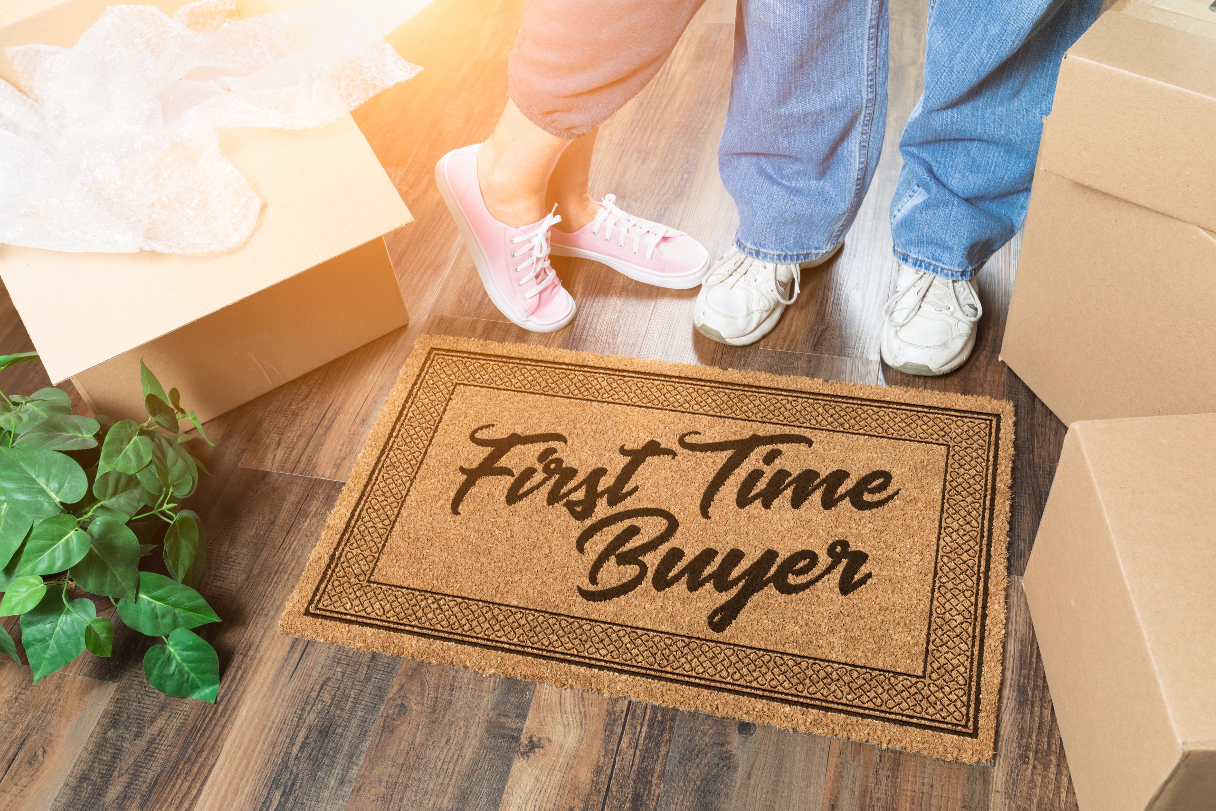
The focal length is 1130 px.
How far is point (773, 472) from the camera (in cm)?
121.2
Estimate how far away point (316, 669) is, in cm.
111.9
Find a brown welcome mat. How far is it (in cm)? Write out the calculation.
Position in the image: (684, 542)
Edges: (343, 500), (1000, 579)
Apparent size = √((1000 − 343)² + (579 − 500)²) = 662 px
Actual size ≈ 68.2 cm
Distance = focal length × actual size ÷ apparent size = 1130 × 68.2 ÷ 662 = 116.4 cm
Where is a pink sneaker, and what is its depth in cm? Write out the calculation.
Position in the image: (504, 251)
Edges: (445, 156), (557, 329)
Apparent size = √((557 − 445)² + (329 − 156)²) = 206 px
Actual size ≈ 24.5 cm
Distance = focal length × actual size ÷ apparent size = 1130 × 24.5 ÷ 206 = 134.4 cm
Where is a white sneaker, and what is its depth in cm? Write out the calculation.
Position in the image: (747, 297)
Edges: (695, 326), (838, 244)
Apparent size = √((838 − 695)² + (326 − 244)²) = 165 px
Actual size ≈ 19.2 cm
Distance = focal length × actual size ÷ apparent size = 1130 × 19.2 ÷ 165 = 131.5 cm
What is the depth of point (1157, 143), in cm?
94.6
